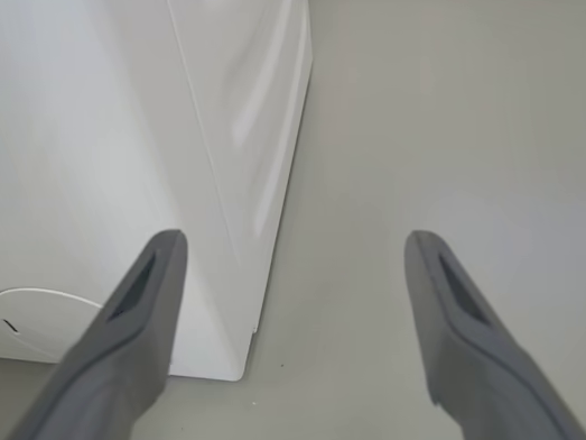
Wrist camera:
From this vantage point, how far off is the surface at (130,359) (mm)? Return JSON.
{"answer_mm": 76}
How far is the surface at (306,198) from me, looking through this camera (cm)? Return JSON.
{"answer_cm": 53.4}
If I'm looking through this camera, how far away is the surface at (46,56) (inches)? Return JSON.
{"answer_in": 7.5}
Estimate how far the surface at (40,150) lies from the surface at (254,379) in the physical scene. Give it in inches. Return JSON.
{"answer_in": 10.0}
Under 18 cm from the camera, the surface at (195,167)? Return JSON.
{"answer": false}
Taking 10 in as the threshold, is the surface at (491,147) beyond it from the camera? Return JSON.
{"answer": true}
